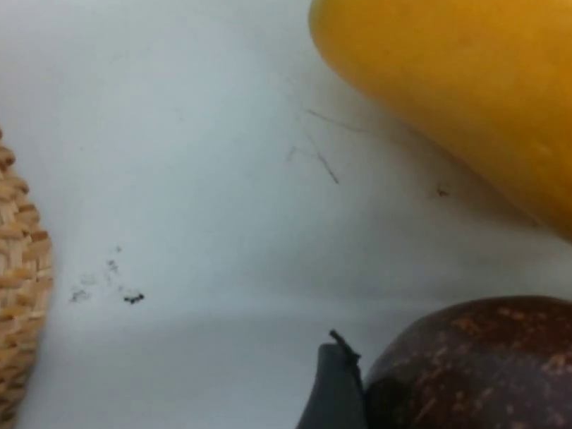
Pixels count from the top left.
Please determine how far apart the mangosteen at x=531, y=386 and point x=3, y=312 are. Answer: About 10.0 cm
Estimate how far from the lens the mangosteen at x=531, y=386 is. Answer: About 8.7 cm
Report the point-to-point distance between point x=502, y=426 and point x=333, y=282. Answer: About 7.3 cm
